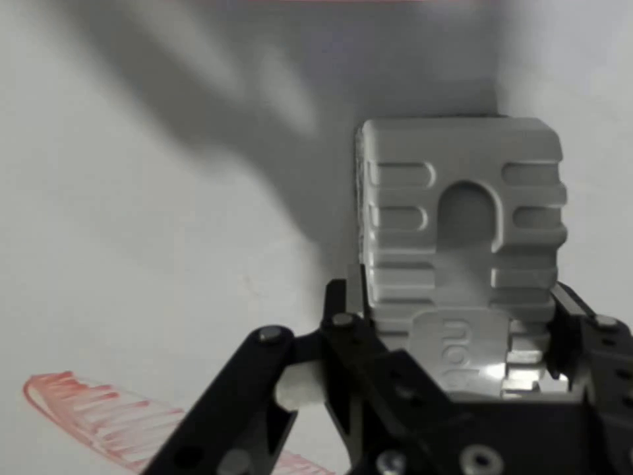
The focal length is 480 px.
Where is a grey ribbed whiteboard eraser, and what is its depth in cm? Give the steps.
Location: (461, 192)
Opposite edges: (461, 117), (461, 390)
Span in the image = 390 - 117 = 273 px
Physical span ~ 8.2 cm
Distance from the camera = focal length * physical span / span in the image = 480 * 8.2 / 273 = 14.4 cm
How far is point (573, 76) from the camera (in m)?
0.164
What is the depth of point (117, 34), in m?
0.147
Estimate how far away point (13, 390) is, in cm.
21.9
